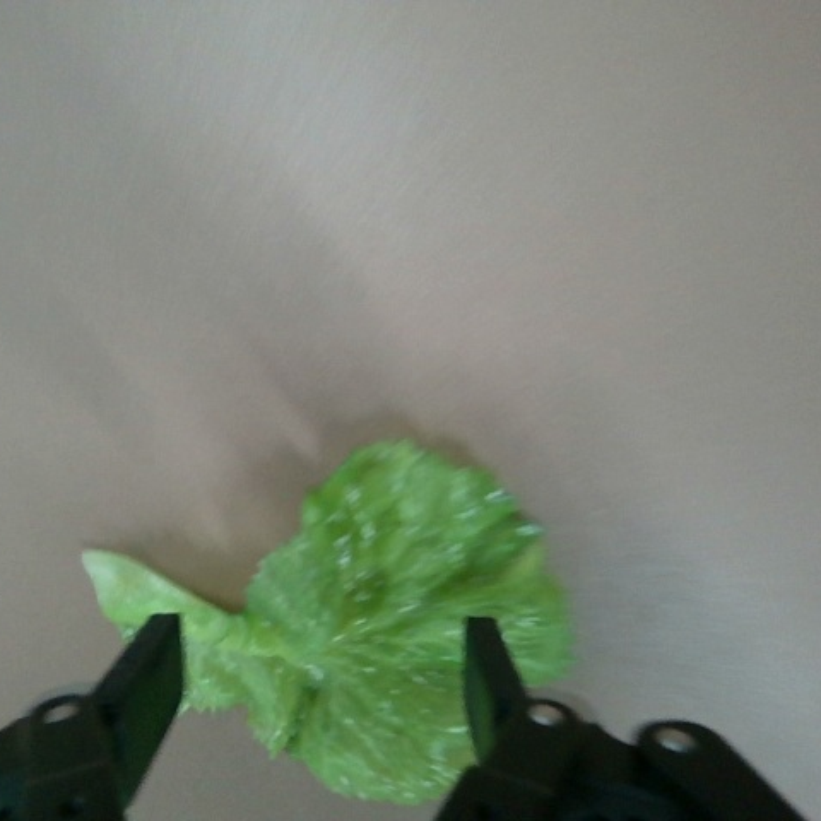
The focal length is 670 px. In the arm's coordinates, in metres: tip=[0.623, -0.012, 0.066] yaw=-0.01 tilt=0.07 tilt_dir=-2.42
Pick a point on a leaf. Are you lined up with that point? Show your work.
Leaf: pixel (399, 626)
Going straight down, the gripper lands at: (342, 574)
Offset right in the picture ~ 0.019 m
Offset up in the picture ~ -0.019 m
Picture right, in the arm's axes = (cos(yaw), sin(yaw)) = (cos(-0.01), sin(-0.01)) = (1.000, -0.010)
Picture up, in the arm's axes = (-sin(yaw), cos(yaw)) = (0.010, 1.000)
Move = offset right * picture right + offset up * picture up = 0.019 * (1.000, -0.010) + (-0.019) * (0.010, 1.000) = (0.019, -0.019) m
Target = tip + move = (0.623, -0.012) + (0.019, -0.019) = (0.642, -0.031) m
Distance to move = sqrt(0.019**2 + (-0.019)**2) = 0.027 m
Lined up (within 0.02 m)? 0.027 >= 0.02, so no
